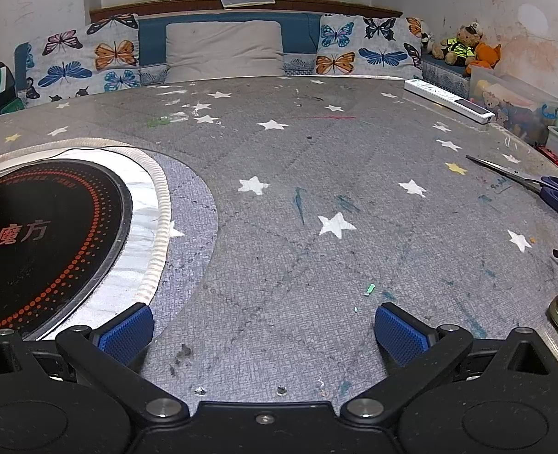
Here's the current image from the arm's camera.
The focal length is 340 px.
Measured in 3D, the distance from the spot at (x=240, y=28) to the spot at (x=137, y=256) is 1695 mm.
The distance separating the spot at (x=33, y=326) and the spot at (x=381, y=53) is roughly 1937 mm.
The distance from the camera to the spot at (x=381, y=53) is 1647 mm.
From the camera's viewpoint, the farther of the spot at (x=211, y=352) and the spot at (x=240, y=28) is the spot at (x=240, y=28).
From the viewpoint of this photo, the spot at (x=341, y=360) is 135 mm away.
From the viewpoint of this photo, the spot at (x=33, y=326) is 137 mm away.
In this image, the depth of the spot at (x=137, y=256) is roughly 183 mm.
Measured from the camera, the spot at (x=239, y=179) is 247 mm away.
